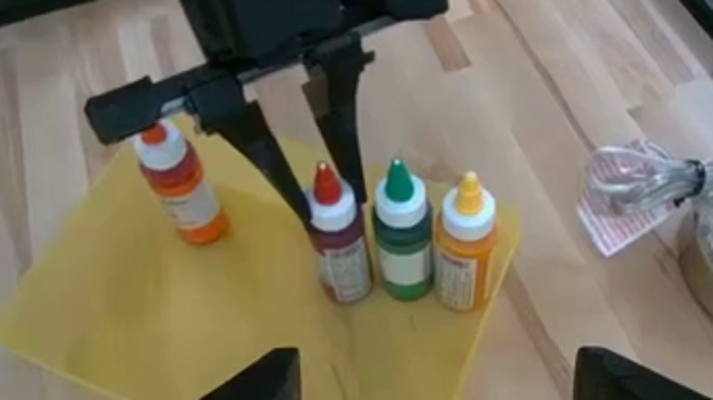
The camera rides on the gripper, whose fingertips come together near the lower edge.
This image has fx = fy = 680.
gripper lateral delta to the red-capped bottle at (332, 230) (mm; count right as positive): -40
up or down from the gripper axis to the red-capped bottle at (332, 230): down
